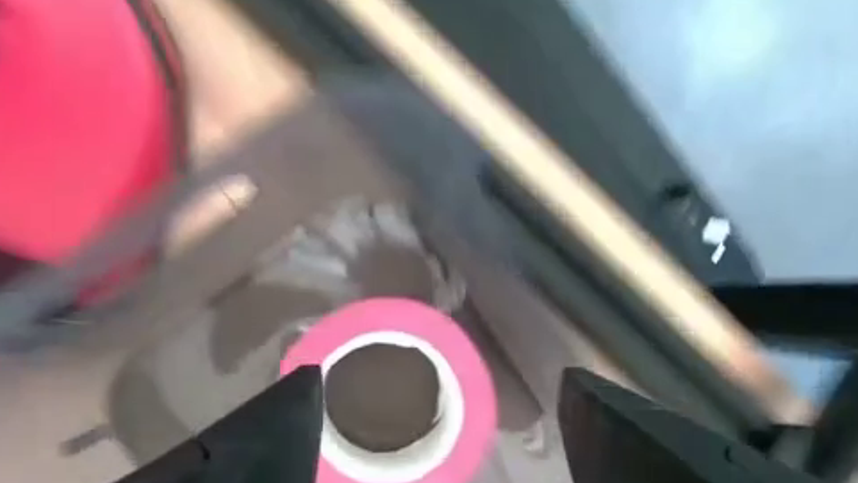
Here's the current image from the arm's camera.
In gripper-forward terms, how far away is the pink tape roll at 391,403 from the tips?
6.2 cm along the approach axis.

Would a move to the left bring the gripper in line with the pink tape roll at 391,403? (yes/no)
Yes

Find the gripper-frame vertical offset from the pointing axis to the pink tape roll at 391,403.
That's 4.1 cm down, gripper frame.

